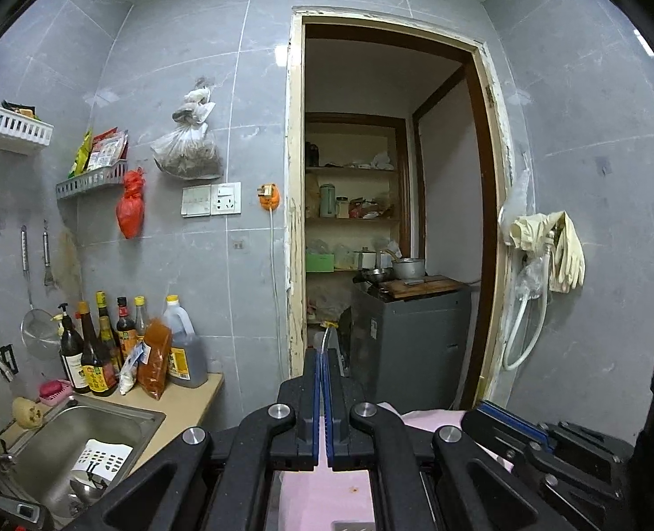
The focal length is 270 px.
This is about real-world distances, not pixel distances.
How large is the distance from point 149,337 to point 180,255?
0.24m

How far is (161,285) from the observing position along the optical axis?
2.244ft

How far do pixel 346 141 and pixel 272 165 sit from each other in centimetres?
153.4

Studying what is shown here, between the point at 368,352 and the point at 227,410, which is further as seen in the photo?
the point at 368,352

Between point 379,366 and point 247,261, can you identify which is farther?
point 379,366

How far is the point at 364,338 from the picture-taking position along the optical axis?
1.37 m

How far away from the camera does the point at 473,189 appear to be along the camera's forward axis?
1.19 metres

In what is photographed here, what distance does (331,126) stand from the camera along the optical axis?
1923 millimetres

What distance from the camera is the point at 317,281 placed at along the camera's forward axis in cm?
205.7

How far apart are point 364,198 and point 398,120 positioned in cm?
69.9

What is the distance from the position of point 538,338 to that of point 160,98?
1482 mm

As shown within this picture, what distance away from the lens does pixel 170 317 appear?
2.047 ft

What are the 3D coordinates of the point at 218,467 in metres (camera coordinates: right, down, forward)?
(-0.030, 0.056, 0.057)

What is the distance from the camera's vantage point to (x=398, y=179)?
6.396 feet

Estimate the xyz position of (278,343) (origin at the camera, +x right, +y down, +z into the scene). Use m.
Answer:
(-0.137, 0.219, 0.741)

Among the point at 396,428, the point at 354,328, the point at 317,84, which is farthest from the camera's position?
the point at 317,84

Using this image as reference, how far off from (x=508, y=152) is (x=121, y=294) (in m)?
1.36

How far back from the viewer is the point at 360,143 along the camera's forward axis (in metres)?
2.02

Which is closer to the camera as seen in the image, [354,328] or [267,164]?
[267,164]

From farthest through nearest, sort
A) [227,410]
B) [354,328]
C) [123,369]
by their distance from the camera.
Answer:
[354,328]
[227,410]
[123,369]

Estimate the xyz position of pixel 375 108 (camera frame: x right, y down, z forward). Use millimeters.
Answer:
(381, -1222, 1855)

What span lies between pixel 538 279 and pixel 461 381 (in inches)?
30.88

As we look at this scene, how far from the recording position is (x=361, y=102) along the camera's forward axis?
72.41 inches
